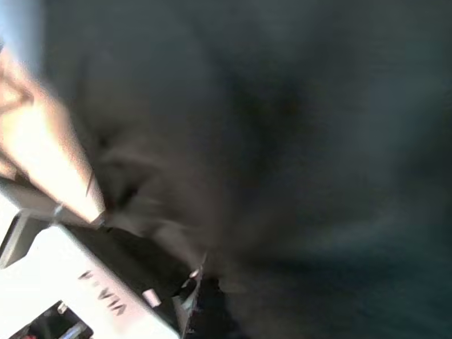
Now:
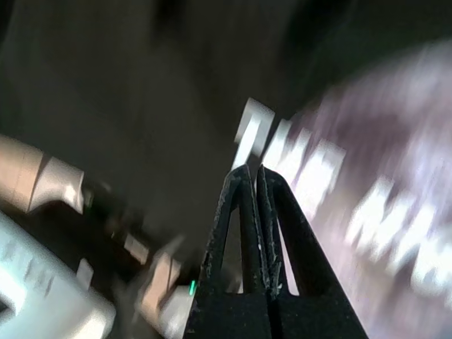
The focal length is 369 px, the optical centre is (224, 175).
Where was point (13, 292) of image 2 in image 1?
[92, 318]
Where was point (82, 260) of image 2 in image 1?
[149, 282]
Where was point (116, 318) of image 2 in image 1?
out of view
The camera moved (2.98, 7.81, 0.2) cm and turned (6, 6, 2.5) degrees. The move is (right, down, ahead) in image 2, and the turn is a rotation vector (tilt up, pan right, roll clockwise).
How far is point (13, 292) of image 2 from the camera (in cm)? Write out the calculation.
Match in image 1: (92, 318)
Lens distortion: small
Corrected for the turn = (92, 318) rotated by (-6, -6, -2.5) degrees = (46, 380)
Parallax in y = 380 − 292 = 88 px
Pixels from centre = 380 − 175 = 205 px
Depth = (focal length × move down − pixels from centre × move ahead) / parallax = (369 × 7.81 − 205 × 0.2) / 88 = (2881.89 − 41) / 88 = 2840.89 / 88 = 32.3 cm
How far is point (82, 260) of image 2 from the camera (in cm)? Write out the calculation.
Match in image 1: (149, 282)
Lens distortion: small
Corrected for the turn = (149, 282) rotated by (-6, -6, -2.5) degrees = (110, 333)
Parallax in y = 333 − 260 = 73 px
Pixels from centre = 333 − 175 = 158 px
Depth = (focal length × move down − pixels from centre × move ahead) / parallax = (369 × 7.81 − 158 × 0.2) / 73 = (2881.89 − 31.6) / 73 = 2850.29 / 73 = 39.0 cm
